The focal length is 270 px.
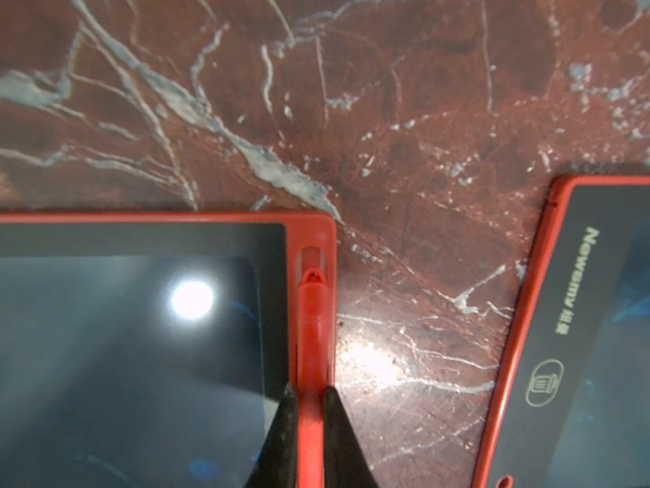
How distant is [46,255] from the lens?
0.074m

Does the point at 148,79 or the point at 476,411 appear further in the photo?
the point at 476,411

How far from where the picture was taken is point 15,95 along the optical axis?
0.214ft

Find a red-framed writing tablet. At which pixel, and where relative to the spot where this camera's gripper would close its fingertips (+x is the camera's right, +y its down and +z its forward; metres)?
[89, 359], offset (-0.072, -0.015, -0.010)

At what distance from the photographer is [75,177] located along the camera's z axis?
0.237ft

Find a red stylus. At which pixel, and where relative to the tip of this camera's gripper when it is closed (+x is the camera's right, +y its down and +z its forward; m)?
(312,334), offset (0.001, -0.024, -0.009)

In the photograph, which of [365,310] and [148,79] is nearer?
[148,79]

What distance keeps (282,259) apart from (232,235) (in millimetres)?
16

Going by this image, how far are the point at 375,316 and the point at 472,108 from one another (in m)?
0.067

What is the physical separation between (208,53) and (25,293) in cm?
8.5

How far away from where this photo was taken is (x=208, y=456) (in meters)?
0.103

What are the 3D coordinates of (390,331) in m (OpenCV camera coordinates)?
(0.023, 0.029, 0.100)

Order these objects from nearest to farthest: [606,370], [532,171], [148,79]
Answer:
[148,79] → [532,171] → [606,370]

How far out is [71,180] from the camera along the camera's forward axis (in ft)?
0.237

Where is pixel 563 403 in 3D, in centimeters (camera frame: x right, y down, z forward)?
(9.4, 5.9, 11.4)

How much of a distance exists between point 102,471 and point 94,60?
0.435ft

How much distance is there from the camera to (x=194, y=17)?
0.066 m

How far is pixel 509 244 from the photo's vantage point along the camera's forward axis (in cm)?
9.5

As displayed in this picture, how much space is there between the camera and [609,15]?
0.078m
